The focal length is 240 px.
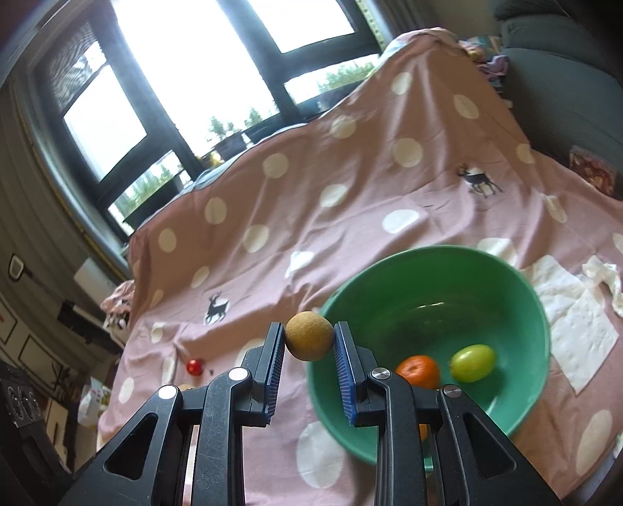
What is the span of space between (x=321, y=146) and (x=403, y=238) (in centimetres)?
34.5

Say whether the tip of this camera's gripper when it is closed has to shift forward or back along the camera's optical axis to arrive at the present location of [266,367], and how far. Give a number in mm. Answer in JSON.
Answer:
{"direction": "back", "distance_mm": 46}

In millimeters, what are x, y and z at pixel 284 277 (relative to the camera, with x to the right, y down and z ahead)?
(-46, 18, 421)

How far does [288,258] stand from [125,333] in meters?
0.670

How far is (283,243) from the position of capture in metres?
0.503

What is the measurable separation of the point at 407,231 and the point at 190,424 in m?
0.370

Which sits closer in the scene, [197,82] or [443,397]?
[443,397]

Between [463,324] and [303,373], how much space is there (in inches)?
7.47

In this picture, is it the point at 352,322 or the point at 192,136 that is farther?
the point at 192,136

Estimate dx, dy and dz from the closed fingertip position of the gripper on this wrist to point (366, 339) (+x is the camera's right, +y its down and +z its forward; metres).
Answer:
(0.061, 0.044, 0.126)

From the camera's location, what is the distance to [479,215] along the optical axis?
0.320m

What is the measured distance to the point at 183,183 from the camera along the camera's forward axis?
46.29 inches

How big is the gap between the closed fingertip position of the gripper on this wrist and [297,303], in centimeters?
21.0

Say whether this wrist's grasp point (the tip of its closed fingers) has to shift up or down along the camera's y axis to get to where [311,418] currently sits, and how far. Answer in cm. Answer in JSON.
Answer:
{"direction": "down", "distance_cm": 11.4}

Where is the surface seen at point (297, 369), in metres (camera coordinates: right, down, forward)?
(-0.016, 0.124, 0.273)

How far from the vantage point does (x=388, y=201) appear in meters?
0.456

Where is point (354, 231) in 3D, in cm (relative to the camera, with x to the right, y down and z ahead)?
(8.2, -6.7, 43.9)

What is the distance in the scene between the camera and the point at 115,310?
635 mm

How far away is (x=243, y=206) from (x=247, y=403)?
22.63 inches

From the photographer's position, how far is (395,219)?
16.05 inches

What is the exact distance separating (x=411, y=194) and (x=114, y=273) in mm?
1432

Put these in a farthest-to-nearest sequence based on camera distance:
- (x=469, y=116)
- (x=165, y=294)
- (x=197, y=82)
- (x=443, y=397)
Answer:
(x=197, y=82) > (x=165, y=294) > (x=469, y=116) > (x=443, y=397)

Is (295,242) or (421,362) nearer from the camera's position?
(421,362)

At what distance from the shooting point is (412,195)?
0.433 m

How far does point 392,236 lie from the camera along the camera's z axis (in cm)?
36.9

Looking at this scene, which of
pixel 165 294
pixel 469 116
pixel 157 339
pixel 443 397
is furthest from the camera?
pixel 165 294

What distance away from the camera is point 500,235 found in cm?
27.8
